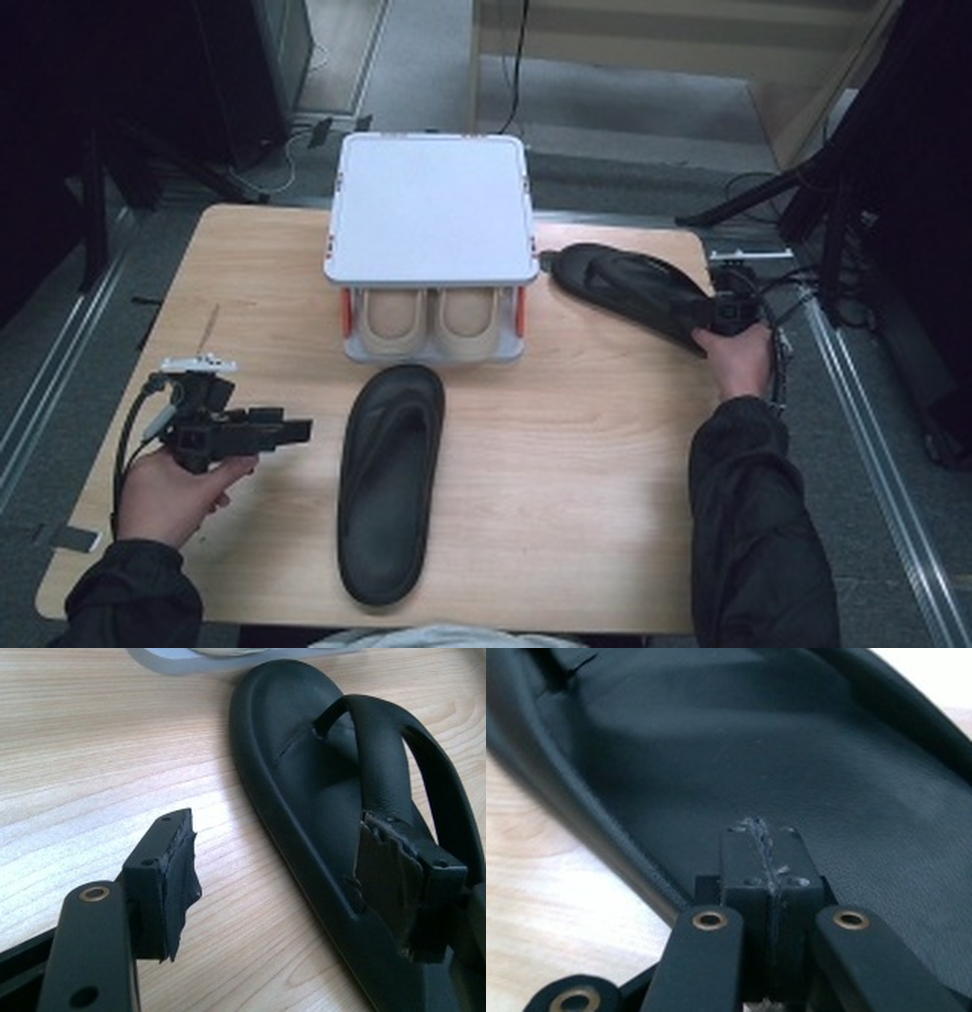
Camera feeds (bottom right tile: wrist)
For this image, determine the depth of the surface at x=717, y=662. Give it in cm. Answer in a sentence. From the viewpoint of this photo, the surface at x=717, y=662 is 18.6 centimeters away.
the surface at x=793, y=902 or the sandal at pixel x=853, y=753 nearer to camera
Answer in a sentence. Checking the surface at x=793, y=902 against the sandal at pixel x=853, y=753, the one with less depth is the surface at x=793, y=902.
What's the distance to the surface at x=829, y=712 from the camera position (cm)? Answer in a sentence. The camera sees the surface at x=829, y=712 at a depth of 16.7 centimeters.
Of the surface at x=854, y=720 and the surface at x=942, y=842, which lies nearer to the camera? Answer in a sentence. Between the surface at x=854, y=720 and the surface at x=942, y=842, the lens is nearest to the surface at x=942, y=842.
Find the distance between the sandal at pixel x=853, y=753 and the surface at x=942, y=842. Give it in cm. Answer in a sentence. The straight-line distance between the sandal at pixel x=853, y=753 and the surface at x=942, y=842 is 4.8 centimeters.
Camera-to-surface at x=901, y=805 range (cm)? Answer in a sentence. The distance between the lens and the surface at x=901, y=805 is 13.6 centimeters.
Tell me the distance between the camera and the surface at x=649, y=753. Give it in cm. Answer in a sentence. The camera sees the surface at x=649, y=753 at a depth of 17.8 centimeters.
